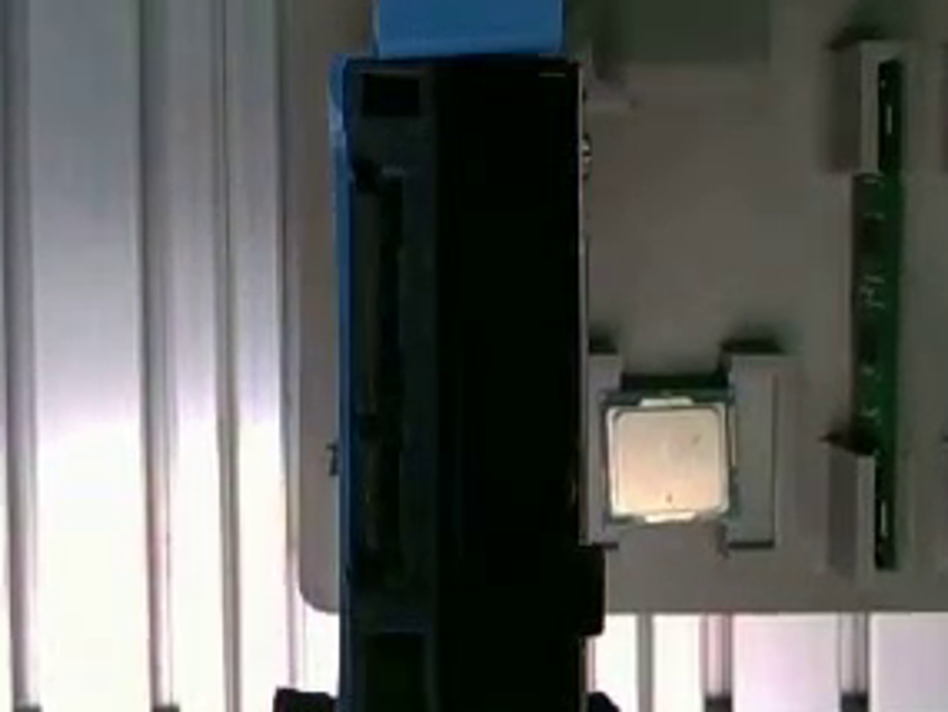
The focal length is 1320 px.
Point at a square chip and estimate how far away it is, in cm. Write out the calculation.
Position in the image: (673, 460)
Edges: (665, 396), (670, 519)
Size in pixels = √((670 − 665)² + (519 − 396)²) = 123 px
Actual size ≈ 3.4 cm
Distance = focal length × actual size ÷ size in pixels = 1320 × 3.4 ÷ 123 = 36.5 cm
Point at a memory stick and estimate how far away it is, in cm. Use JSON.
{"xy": [873, 314], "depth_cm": 36.4}
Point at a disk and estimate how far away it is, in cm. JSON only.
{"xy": [467, 414], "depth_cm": 12.3}
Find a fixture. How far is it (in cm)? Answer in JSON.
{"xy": [713, 11], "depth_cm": 36.9}
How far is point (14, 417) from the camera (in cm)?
37.7
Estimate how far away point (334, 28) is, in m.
0.37
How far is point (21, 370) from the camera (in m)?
0.38
